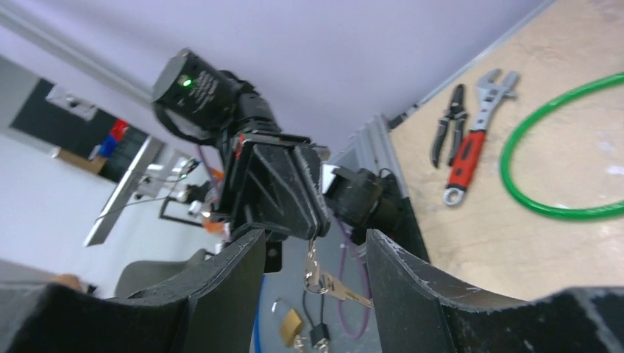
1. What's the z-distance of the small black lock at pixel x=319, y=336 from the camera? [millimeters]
I'd say 547 millimeters.
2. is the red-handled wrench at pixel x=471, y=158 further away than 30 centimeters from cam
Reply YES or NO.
YES
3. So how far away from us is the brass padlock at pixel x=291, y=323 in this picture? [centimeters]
Roughly 62.1 centimeters.
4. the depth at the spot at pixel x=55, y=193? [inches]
It's about 91.0 inches away.
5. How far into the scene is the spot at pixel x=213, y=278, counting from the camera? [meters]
That's 0.082 meters.
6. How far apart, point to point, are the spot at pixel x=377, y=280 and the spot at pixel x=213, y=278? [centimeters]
About 5.5 centimeters.
